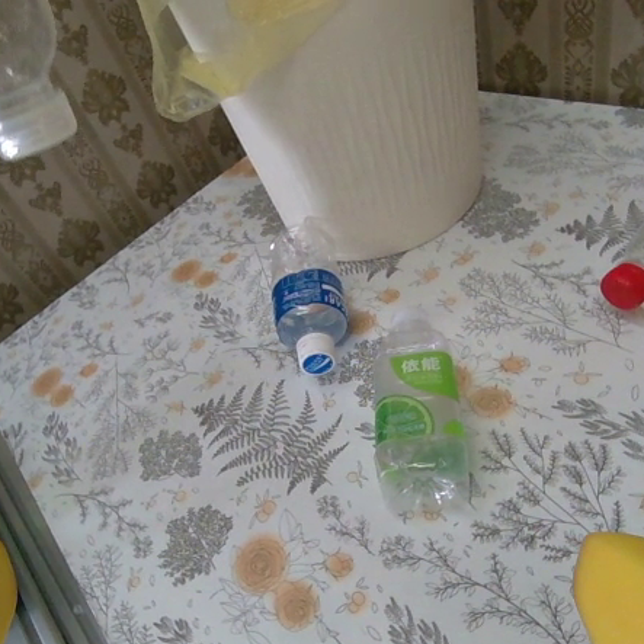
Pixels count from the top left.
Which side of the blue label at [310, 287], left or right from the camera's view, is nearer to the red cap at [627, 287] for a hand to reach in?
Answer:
right
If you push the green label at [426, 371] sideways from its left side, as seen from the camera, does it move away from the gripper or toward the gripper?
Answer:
away from the gripper
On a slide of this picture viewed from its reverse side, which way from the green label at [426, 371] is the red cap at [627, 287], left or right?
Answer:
left
